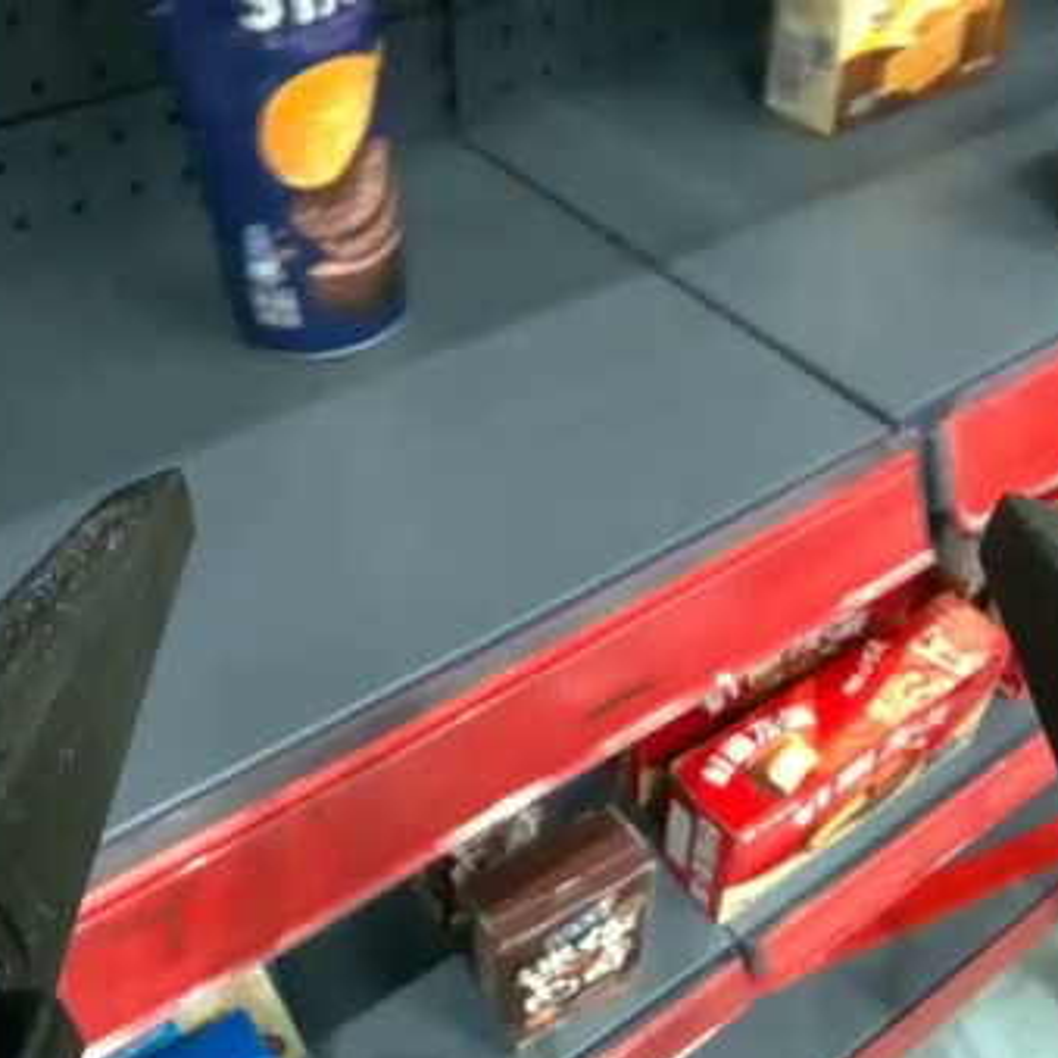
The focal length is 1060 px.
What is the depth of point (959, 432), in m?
0.350
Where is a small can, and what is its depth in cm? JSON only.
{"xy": [273, 60], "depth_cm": 29.9}
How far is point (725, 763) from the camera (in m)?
0.621
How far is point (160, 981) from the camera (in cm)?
25.8
